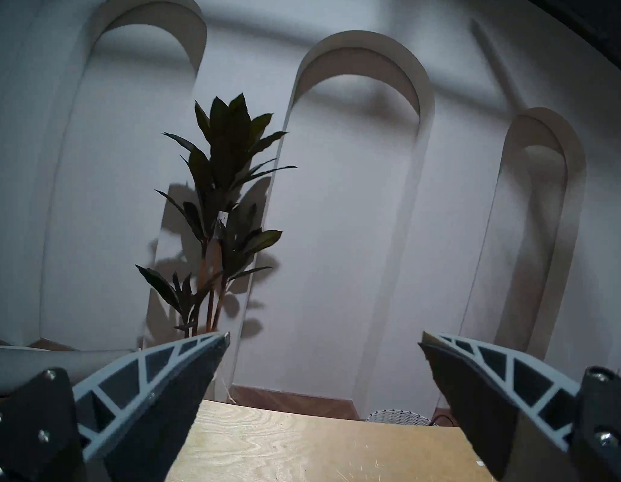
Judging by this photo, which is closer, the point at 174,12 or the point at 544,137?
the point at 174,12

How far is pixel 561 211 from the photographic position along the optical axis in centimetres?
190.5

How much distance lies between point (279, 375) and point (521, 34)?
2.753 m

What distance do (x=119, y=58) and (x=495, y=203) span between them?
2542 millimetres

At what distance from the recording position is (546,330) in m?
1.814

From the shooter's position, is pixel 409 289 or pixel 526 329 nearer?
pixel 409 289

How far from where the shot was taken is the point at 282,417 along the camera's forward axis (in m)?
0.460

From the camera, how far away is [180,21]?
1.582 meters

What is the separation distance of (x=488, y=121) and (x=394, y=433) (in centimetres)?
182.3

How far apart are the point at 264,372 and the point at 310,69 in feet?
6.077

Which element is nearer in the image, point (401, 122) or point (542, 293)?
point (401, 122)

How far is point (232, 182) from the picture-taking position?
1370 millimetres

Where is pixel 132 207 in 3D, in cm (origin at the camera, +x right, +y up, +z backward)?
(-100.6, 19.4, -163.4)

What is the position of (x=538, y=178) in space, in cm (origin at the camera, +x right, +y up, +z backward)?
(164.5, 46.6, -188.8)

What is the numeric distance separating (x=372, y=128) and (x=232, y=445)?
174.8 cm

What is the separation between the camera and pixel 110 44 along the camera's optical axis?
155.0 cm

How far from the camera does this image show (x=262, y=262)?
68.59 inches

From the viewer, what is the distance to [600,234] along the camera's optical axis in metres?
1.765

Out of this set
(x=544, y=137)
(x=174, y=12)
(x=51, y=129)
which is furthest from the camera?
(x=544, y=137)

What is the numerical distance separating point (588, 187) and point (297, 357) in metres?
2.359

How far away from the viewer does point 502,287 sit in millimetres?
1908

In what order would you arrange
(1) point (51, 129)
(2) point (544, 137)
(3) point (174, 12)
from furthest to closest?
1. (2) point (544, 137)
2. (3) point (174, 12)
3. (1) point (51, 129)

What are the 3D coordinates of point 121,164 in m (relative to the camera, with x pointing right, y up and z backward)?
(-1.074, 0.437, -1.613)
